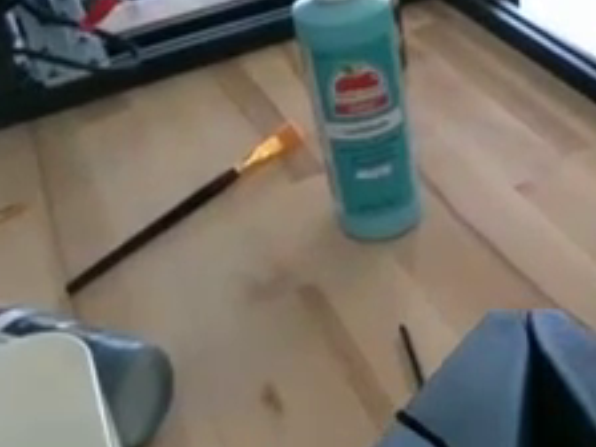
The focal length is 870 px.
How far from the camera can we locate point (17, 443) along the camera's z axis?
372 millimetres

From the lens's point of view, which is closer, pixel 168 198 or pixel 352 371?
pixel 352 371

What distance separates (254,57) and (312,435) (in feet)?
1.312

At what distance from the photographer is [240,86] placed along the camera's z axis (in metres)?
0.681

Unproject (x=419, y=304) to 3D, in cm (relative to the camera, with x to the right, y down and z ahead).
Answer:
(6.3, 4.1, 44.3)

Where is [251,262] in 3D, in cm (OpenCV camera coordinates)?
(-2.4, 2.1, 50.1)

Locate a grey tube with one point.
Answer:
(115,371)

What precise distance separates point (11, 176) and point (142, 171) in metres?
0.095

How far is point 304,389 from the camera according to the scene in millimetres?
415

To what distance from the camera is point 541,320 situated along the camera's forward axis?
9.8 cm

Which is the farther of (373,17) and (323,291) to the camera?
(323,291)

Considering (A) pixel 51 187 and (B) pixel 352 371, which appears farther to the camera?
(A) pixel 51 187

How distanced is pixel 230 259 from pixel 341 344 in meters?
0.104

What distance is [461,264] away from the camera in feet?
1.512

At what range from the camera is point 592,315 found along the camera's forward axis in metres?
0.410

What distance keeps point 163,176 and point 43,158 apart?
0.103 m

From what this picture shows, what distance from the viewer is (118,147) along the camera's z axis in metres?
0.637

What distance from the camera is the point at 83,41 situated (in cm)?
72.2
